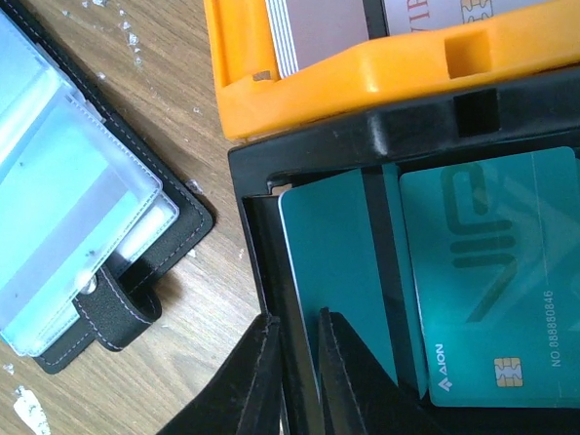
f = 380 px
If a hook dragged the card holder seen at (122, 307) horizontally until it lined up with the picture's centre, would it move right or left?
Answer:
right
If one arm comes in from the left edge of the photo and another from the right, which arm is farther from the teal credit card seen at (505, 278), left or right?
Answer:
left
